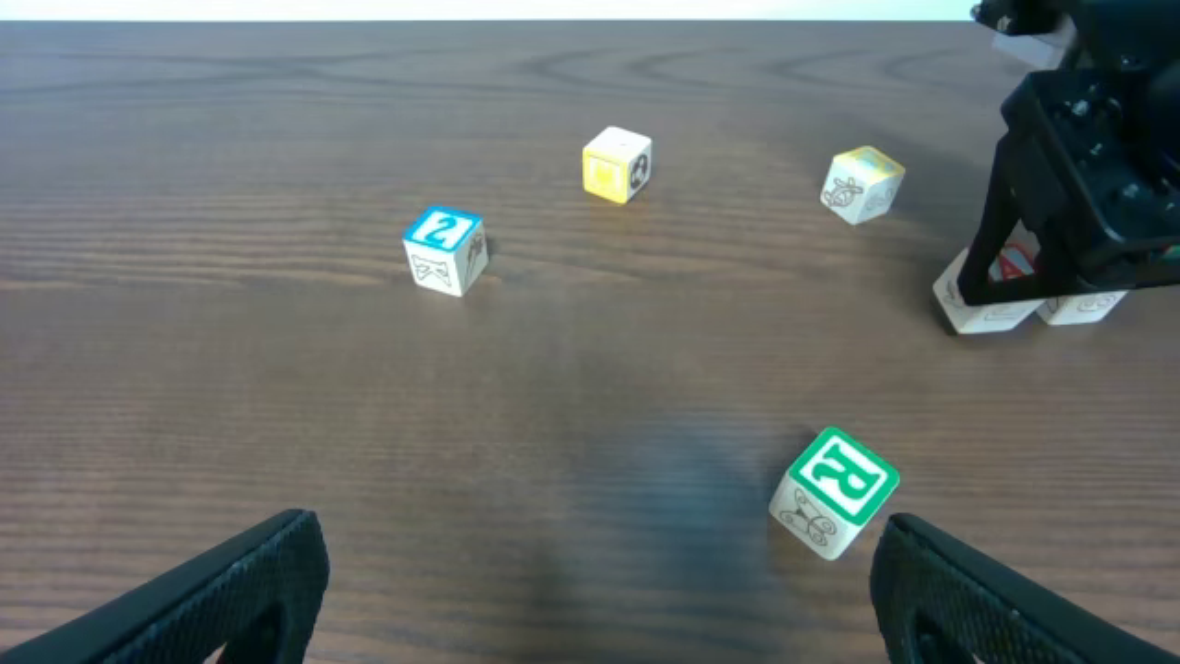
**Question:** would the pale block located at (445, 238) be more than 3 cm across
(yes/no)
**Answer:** Yes.

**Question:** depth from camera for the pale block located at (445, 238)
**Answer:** 28.7 cm or so.

